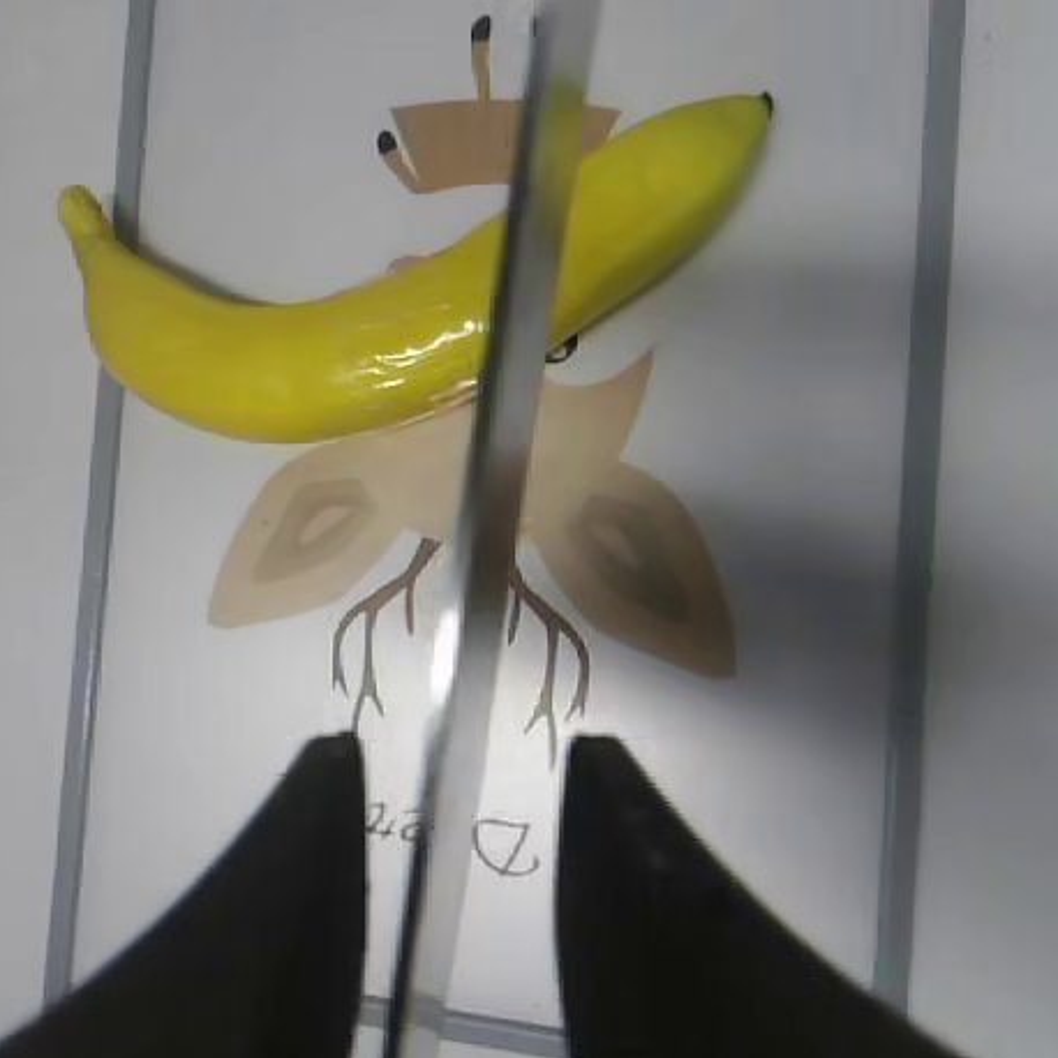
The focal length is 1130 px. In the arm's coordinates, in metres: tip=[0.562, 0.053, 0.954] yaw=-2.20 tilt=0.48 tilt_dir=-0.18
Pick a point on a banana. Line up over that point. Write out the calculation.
Banana: pixel (322, 356)
Spot straight below the gripper: (601, 697)
Gap right in the image ≈ -0.064 m
Gap up in the image ≈ 0.082 m
Image right, in the arm's axes = (cos(yaw), sin(yaw)) = (cos(-2.20), sin(-2.20)) = (-0.589, -0.808)
Image up, in the arm's axes = (-sin(yaw), cos(yaw)) = (0.808, -0.589)
Move = gap right * image right + gap up * image up = -0.064 * (-0.589, -0.808) + 0.082 * (0.808, -0.589) = (0.104, 0.003) m
New position = tip + move = (0.562, 0.053) + (0.104, 0.003) = (0.666, 0.056) m
Distance to move = sqrt(0.104^2 + 0.003^2) = 0.104 m
Lined up to begin with (within 0.02 m)? 0.104 >= 0.02, so no
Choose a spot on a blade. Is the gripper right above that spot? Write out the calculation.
Blade: pixel (493, 463)
Spot straight below the gripper: (601, 697)
Gap right in the image ≈ -0.028 m
Gap up in the image ≈ 0.060 m
Image right, in the arm's axes = (cos(yaw), sin(yaw)) = (cos(-2.20), sin(-2.20)) = (-0.589, -0.808)
Image up, in the arm's axes = (-sin(yaw), cos(yaw)) = (0.808, -0.589)
Move = gap right * image right + gap up * image up = -0.028 * (-0.589, -0.808) + 0.060 * (0.808, -0.589) = (0.065, -0.013) m
New position = tip + move = (0.562, 0.053) + (0.065, -0.013) = (0.627, 0.040) m
Distance to move = sqrt(0.065^2 + (-0.013)^2) = 0.066 m
Lined up (within 0.02 m)? 0.066 >= 0.02, so no
